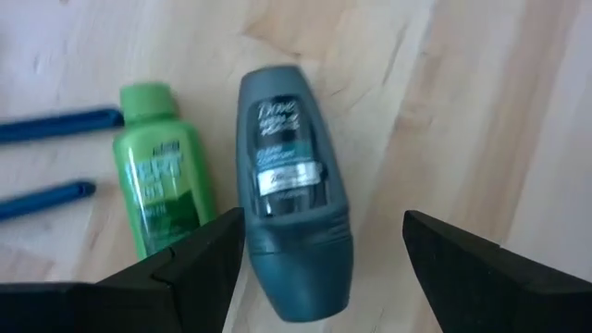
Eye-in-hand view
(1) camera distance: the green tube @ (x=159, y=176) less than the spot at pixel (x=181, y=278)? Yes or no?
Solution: no
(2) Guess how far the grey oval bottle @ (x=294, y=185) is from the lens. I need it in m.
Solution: Around 0.116 m.
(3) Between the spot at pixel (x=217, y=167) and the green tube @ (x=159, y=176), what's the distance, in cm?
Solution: ~3.2 cm
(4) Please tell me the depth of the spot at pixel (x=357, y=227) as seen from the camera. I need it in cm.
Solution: Approximately 15.6 cm.
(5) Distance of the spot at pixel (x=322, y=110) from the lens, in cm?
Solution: The depth is 15.4 cm.
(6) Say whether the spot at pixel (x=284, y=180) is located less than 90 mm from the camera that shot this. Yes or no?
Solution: no
